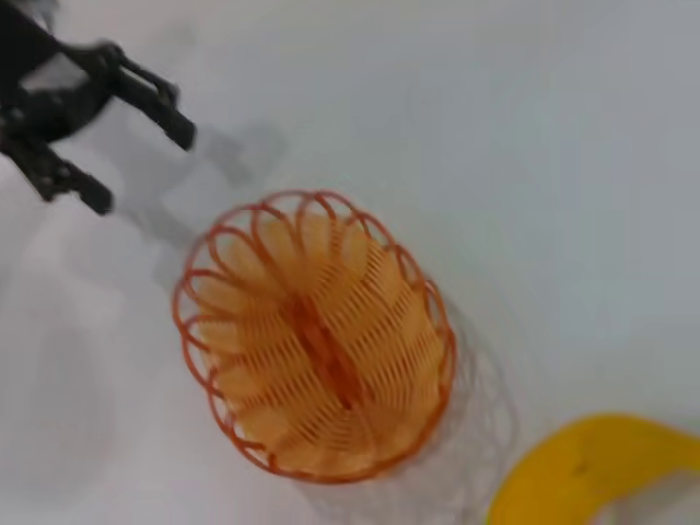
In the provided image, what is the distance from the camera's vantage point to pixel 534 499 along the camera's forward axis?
274 mm

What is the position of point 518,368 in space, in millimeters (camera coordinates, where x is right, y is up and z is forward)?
(82, -53, 337)

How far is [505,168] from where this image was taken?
1.356ft

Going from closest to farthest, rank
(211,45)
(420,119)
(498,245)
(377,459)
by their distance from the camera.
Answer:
(377,459) < (498,245) < (420,119) < (211,45)

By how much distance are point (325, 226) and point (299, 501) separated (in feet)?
0.491

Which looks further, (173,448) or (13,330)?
(13,330)

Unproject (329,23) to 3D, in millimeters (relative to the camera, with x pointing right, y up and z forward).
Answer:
(-22, 195, 540)

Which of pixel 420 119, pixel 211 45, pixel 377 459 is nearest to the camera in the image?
pixel 377 459

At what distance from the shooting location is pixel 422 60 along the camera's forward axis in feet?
1.604

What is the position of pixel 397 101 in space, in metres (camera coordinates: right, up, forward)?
(0.029, 0.115, 0.470)

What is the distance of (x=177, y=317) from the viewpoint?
392mm

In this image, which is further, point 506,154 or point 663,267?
point 506,154

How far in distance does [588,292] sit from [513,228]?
0.193 ft

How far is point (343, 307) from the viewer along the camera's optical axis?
0.377 m

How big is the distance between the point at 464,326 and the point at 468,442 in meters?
0.063

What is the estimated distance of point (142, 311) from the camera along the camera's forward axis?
0.412m

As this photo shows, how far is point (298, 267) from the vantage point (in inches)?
15.53

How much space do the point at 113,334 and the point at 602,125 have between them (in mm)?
328

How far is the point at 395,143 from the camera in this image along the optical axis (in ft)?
1.465

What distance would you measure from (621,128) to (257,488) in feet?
0.981

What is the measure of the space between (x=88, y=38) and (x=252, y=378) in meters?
0.410

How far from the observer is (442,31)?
0.503 metres
